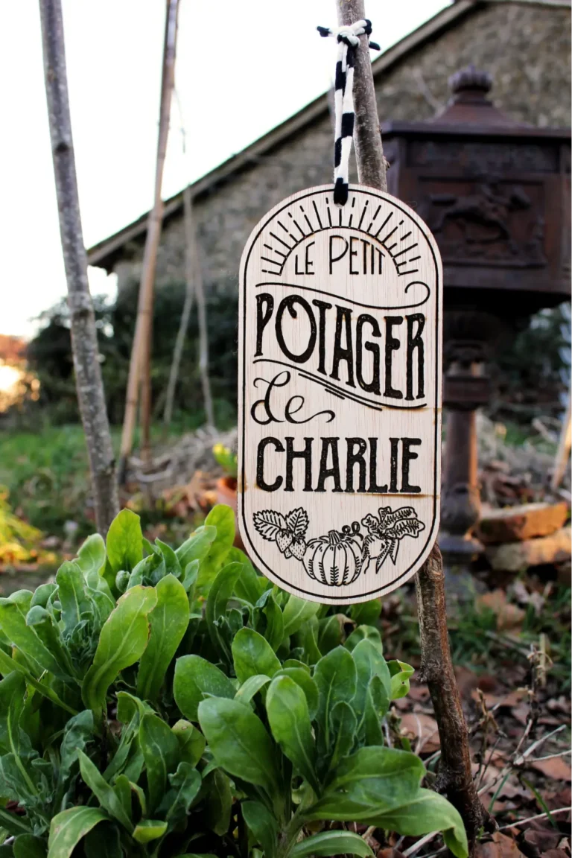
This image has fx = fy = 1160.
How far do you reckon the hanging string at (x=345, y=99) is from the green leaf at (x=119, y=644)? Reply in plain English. That's roughly 27.9 centimeters.
